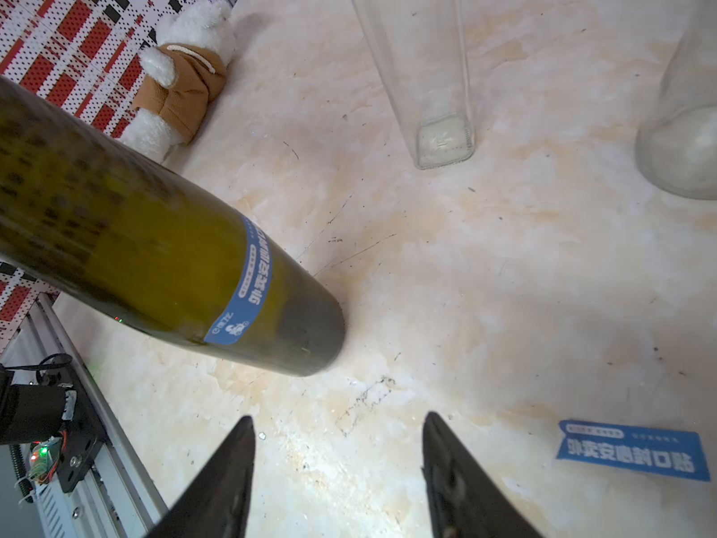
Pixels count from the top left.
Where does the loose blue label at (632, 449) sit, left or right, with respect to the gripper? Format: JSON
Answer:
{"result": "right"}
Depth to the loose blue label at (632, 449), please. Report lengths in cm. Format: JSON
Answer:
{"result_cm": 16.5}
